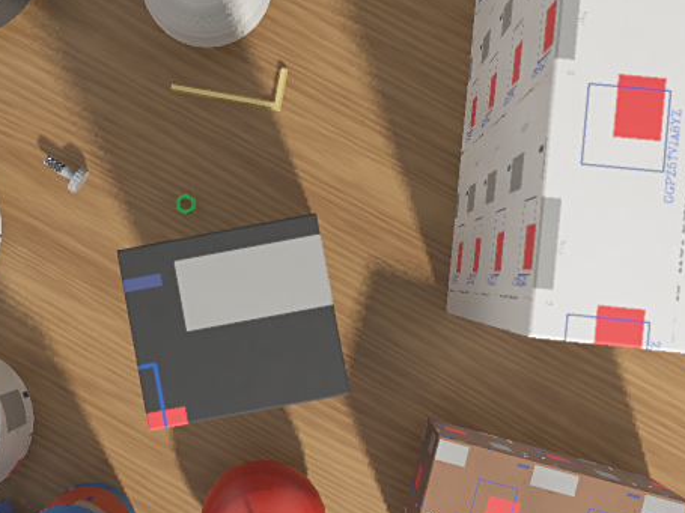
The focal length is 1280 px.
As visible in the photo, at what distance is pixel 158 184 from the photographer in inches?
26.56

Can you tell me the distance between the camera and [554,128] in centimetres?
40.1

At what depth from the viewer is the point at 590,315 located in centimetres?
40.1

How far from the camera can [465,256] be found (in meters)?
0.604

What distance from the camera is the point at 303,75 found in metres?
0.676

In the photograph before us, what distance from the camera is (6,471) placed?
0.638 meters

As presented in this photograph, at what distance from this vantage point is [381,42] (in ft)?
2.222
